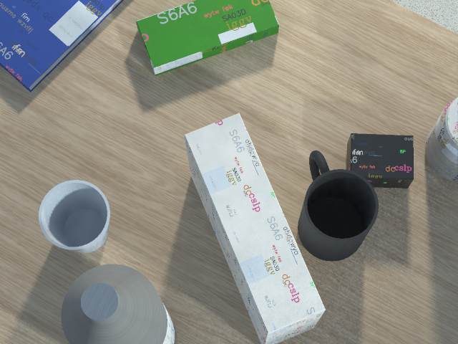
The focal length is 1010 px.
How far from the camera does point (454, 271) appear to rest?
112.2 cm

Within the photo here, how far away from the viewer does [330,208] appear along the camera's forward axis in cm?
113.8

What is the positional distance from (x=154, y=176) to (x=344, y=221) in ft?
0.729

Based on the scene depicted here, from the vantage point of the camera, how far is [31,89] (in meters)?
1.180

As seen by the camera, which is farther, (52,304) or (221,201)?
(52,304)

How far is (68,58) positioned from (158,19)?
11.7 cm

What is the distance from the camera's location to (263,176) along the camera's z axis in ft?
3.241

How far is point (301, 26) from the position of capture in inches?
47.26

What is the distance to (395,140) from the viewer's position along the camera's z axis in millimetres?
1119

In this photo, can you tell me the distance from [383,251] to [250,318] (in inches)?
6.57

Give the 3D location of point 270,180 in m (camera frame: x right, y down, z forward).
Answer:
(0.048, 0.010, 1.151)

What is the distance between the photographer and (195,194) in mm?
1148

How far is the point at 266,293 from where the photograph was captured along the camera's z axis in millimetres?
958

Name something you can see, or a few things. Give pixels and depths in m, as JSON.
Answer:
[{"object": "box", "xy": [382, 159], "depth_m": 1.113}]

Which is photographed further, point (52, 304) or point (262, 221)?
point (52, 304)

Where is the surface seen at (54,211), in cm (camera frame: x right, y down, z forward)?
(-19.0, 4.3, 109.6)

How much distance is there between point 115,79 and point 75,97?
0.051 metres

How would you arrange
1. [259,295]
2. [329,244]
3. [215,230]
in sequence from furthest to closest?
1. [215,230]
2. [329,244]
3. [259,295]
